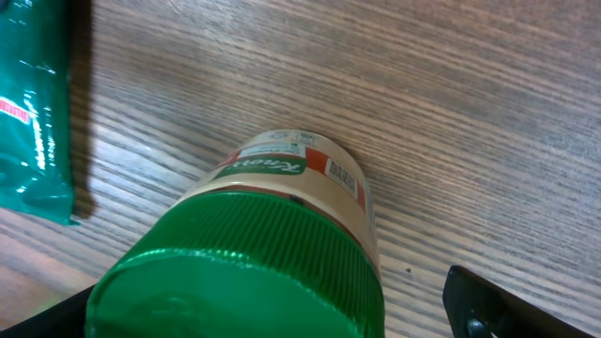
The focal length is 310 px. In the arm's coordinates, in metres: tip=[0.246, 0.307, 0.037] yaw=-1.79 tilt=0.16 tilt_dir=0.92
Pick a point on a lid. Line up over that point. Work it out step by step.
Lid: at (245, 268)
Spot straight below the gripper: (313, 207)
Error right in the image ~ -0.005 m
Error up in the image ~ 0.030 m, ignoring height (the point only appears below the landing spot because of the viewpoint)
Image right, in the arm's axes = (cos(yaw), sin(yaw)) = (cos(-1.79), sin(-1.79)) = (-0.217, -0.976)
Image up, in the arm's axes = (-sin(yaw), cos(yaw)) = (0.976, -0.217)
Move = error right * image right + error up * image up = -0.005 * (-0.217, -0.976) + 0.030 * (0.976, -0.217) = (0.030, -0.002) m
Goal = tip + move = (0.246, 0.307) + (0.030, -0.002) = (0.276, 0.305) m
Distance to move = sqrt(0.030**2 + (-0.002)**2) = 0.030 m
Lined up to begin with (within 0.02 m)? 0.030 >= 0.02, so no
